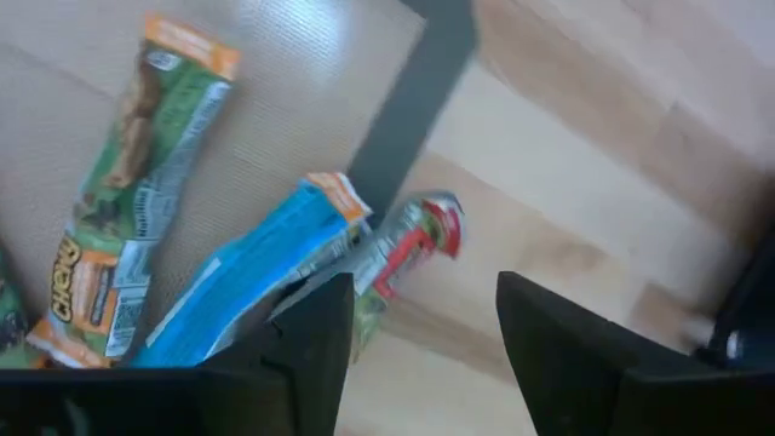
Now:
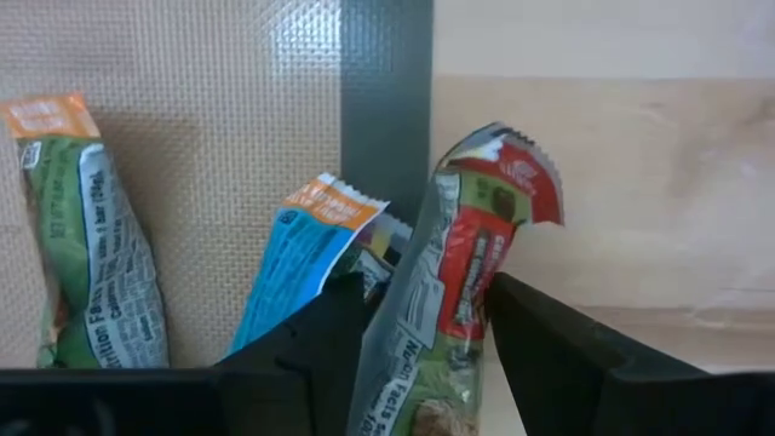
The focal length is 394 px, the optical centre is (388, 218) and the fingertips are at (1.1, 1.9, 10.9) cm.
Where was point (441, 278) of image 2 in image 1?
[387, 258]
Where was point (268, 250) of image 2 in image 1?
[289, 202]
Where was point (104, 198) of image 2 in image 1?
[208, 115]
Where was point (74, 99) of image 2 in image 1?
[231, 54]
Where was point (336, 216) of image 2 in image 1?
[339, 203]
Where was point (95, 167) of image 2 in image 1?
[217, 96]
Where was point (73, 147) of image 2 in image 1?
[206, 76]
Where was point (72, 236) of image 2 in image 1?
[174, 128]
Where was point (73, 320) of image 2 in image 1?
[136, 178]
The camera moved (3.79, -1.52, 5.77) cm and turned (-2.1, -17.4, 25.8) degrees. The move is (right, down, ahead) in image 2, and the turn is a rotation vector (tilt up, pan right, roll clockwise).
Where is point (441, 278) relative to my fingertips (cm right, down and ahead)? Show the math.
Same point in image 1: (387, 258)
Lens distortion: small
Corrected for the turn = (387, 258) rotated by (2.1, 17.4, -25.8) degrees = (522, 214)
Parallax in x = 522 − 441 = 81 px
Pixels from centre = 522 − 388 = 134 px
Depth = (focal length × move right − pixels from centre × move ahead) ÷ parallax = (394 × 3.79 − 134 × 5.77) ÷ 81 = (1493.26 − 773.18) ÷ 81 = 720.08 ÷ 81 = 8.9 cm
Right of the camera = (x − centre x) × depth ÷ focal length = (441 − 388) × 8.9 ÷ 394 = 1.2 cm
Down from the camera = (y − centre y) × depth ÷ focal length = (278 − 218) × 8.9 ÷ 394 = 1.4 cm
From the fingertips = (right, down, depth) − fingertips = (1.2, 1.4, 8.9) − (1.1, 1.9, 10.9) = (0.1, -0.5, -2.0) cm
Between the fingers? maybe
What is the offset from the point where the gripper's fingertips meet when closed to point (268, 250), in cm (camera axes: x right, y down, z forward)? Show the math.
Same point in image 1: (289, 202)
Lens distortion: small
Corrected for the turn = (289, 202) rotated by (2.1, 17.4, -25.8) degrees = (406, 206)
Parallax in x = 406 − 268 = 138 px
Pixels from centre = 406 − 388 = 18 px
Depth = (focal length × move right − pixels from centre × move ahead) ÷ parallax = (394 × 3.79 − 18 × 5.77) ÷ 138 = (1493.26 − 103.86) ÷ 138 = 1389.4 ÷ 138 = 10.1 cm
Right of the camera = (x − centre x) × depth ÷ focal length = (268 − 388) × 10.1 ÷ 394 = -3.1 cm
Down from the camera = (y − centre y) × depth ÷ focal length = (250 − 218) × 10.1 ÷ 394 = 0.8 cm
From the fingertips = (right, down, depth) − fingertips = (-3.1, 0.8, 10.1) − (1.1, 1.9, 10.9) = (-4.2, -1.1, -0.8) cm
Between the fingers? maybe
